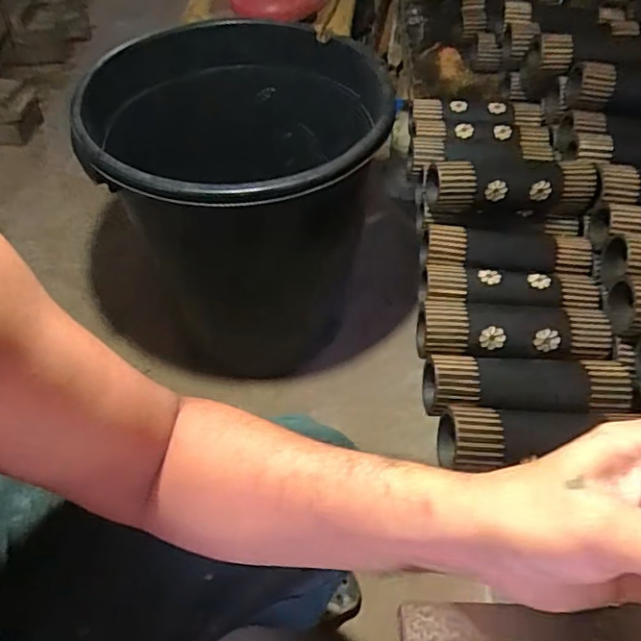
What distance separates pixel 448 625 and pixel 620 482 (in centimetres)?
10.6

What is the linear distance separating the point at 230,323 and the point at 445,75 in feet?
2.300

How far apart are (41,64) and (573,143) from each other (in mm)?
1669

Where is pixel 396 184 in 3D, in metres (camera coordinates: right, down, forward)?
(0.206, -0.370, 1.513)

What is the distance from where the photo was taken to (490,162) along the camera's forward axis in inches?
25.60

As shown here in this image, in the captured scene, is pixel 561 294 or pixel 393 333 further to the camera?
pixel 393 333

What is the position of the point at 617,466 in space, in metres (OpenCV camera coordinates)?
(0.126, 0.062, 0.236)

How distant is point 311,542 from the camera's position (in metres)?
0.314

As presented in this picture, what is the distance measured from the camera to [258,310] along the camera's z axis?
1.259 meters

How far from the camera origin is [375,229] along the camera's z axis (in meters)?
1.434

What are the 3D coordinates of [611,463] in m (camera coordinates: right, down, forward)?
(0.123, 0.061, 0.237)

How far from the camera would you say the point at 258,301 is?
1247 mm

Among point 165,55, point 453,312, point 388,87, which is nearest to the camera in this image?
point 453,312

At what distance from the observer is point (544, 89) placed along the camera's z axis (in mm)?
740

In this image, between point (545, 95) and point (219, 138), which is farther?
point (219, 138)

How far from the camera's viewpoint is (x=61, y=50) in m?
1.707

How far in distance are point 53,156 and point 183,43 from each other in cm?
79.8

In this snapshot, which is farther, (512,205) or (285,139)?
(285,139)

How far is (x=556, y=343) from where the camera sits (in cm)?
52.7

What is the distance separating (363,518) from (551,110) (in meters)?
0.654

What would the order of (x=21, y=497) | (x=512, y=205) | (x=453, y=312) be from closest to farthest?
(x=21, y=497) → (x=453, y=312) → (x=512, y=205)

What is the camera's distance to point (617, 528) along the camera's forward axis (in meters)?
0.208

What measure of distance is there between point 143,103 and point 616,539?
1.174 metres
